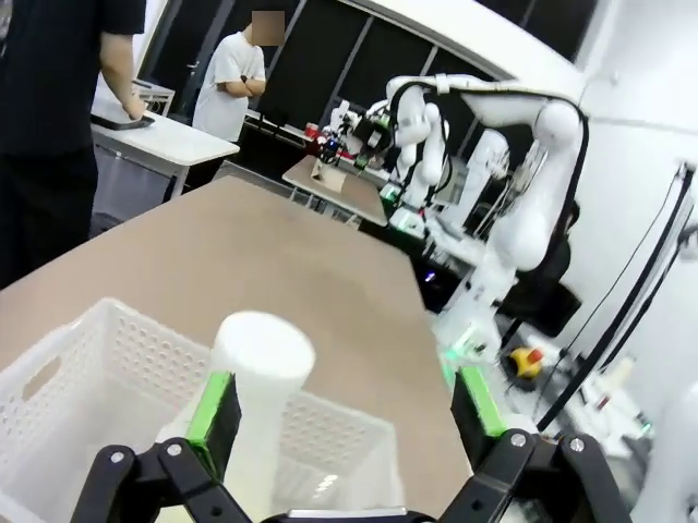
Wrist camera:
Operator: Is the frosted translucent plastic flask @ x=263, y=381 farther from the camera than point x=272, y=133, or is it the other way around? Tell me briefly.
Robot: Farther: point x=272, y=133
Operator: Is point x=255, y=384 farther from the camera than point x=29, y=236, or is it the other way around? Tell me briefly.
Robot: Farther: point x=29, y=236
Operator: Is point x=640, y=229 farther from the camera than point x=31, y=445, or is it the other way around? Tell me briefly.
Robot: Farther: point x=640, y=229
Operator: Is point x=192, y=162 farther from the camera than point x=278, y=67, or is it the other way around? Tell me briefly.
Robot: Farther: point x=278, y=67
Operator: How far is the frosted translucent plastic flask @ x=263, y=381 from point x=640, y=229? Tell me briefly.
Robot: Estimated: 353.5 cm.
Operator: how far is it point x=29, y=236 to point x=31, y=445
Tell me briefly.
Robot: Around 98.9 cm.
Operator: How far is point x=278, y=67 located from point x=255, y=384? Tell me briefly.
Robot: Around 499.5 cm, point to point.
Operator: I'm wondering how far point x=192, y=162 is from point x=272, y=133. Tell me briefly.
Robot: ~371.0 cm
